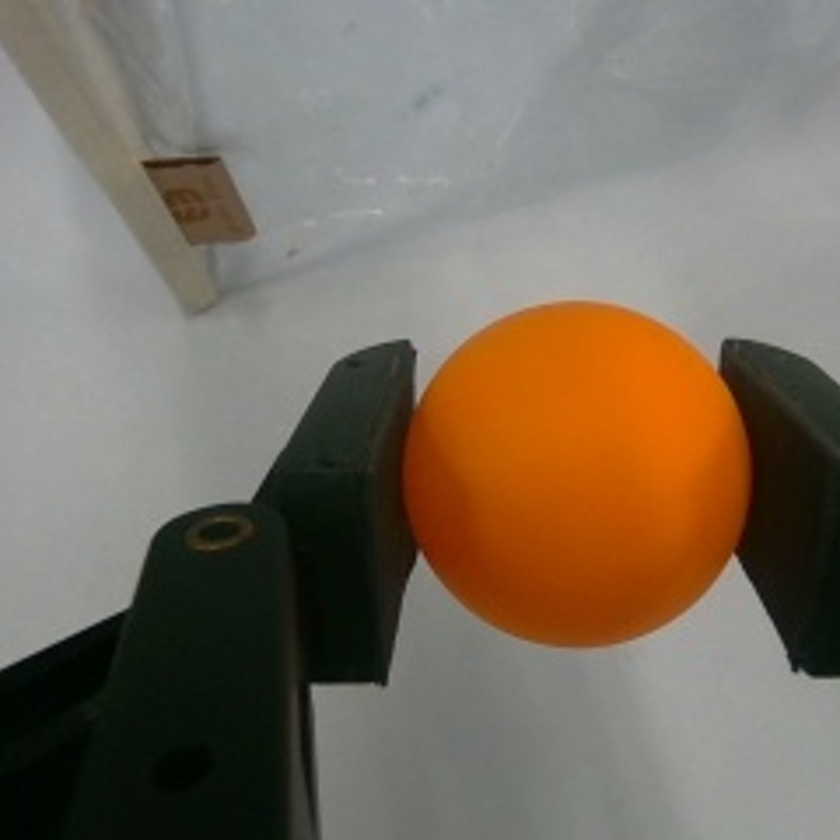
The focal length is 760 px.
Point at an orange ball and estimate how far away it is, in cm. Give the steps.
Pixel: (579, 463)
Edges: (423, 551), (730, 398)
Size in the image = √((730 − 423)² + (551 − 398)²) = 343 px
Actual size ≈ 4.1 cm
Distance = focal length × actual size / size in the image = 760 × 4.1 / 343 = 9.1 cm
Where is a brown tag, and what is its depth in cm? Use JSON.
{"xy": [190, 183], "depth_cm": 17.8}
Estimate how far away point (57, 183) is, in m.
0.24
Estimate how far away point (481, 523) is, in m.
0.09
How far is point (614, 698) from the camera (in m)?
0.19
